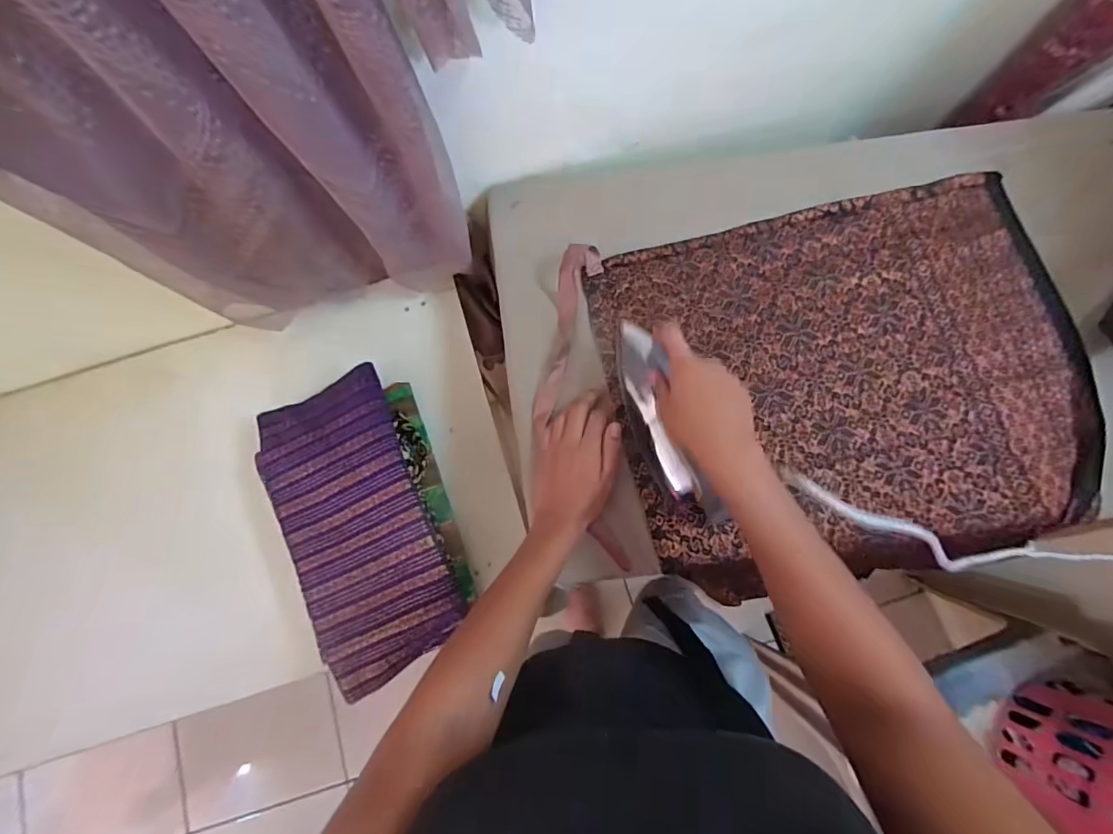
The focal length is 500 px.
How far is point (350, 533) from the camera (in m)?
0.581
